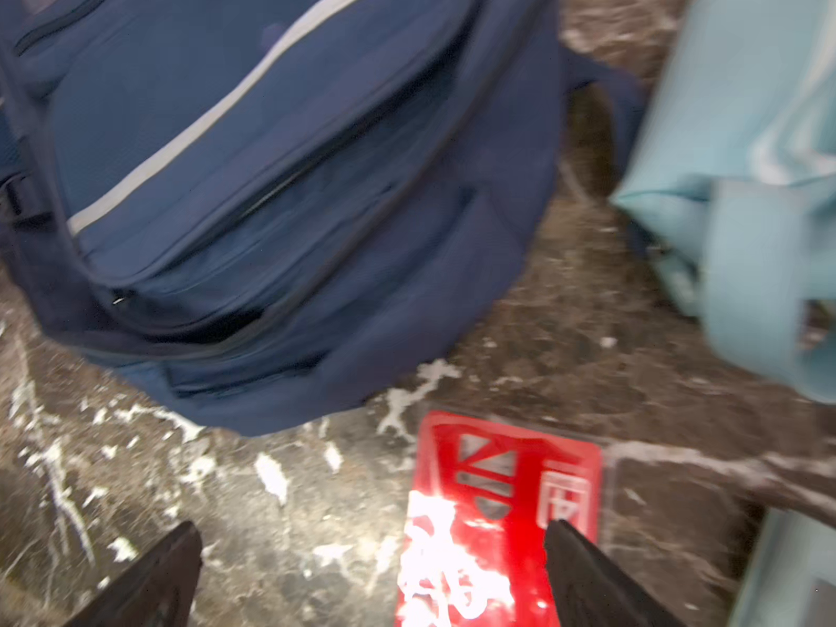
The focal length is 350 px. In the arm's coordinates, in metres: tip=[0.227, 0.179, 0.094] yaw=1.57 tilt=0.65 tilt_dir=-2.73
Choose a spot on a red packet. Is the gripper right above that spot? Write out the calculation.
Red packet: at (503, 515)
Going straight down, the gripper lands at: (415, 441)
Offset right in the image ≈ 0.039 m
Offset up in the image ≈ -0.028 m
Image right, in the arm's axes = (cos(yaw), sin(yaw)) = (cos(1.57), sin(1.57)) = (0.001, 1.000)
Image up, in the arm's axes = (-sin(yaw), cos(yaw)) = (-1.000, 0.001)
Move = offset right × image right + offset up × image up = 0.039 × (0.001, 1.000) + (-0.028) × (-1.000, 0.001) = (0.028, 0.039) m
New position = tip + move = (0.227, 0.179) + (0.028, 0.039) = (0.255, 0.218) m
Distance to move = √(0.028² + 0.039²) = 0.048 m
Lined up (within 0.02 m)? 0.048 ≥ 0.02, so no
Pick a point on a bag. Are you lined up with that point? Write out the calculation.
Bag: at (252, 187)
Going straight down, the gripper lands at: (415, 441)
Offset right in the image ≈ -0.062 m
Offset up in the image ≈ 0.108 m
Image right, in the arm's axes = (cos(yaw), sin(yaw)) = (cos(1.57), sin(1.57)) = (0.001, 1.000)
Image up, in the arm's axes = (-sin(yaw), cos(yaw)) = (-1.000, 0.001)
Move = offset right × image right + offset up × image up = -0.062 × (0.001, 1.000) + 0.108 × (-1.000, 0.001) = (-0.108, -0.062) m
New position = tip + move = (0.227, 0.179) + (-0.108, -0.062) = (0.119, 0.117) m
Distance to move = √((-0.108)² + (-0.062)²) = 0.125 m
Lined up (within 0.02 m)? 0.125 ≥ 0.02, so no
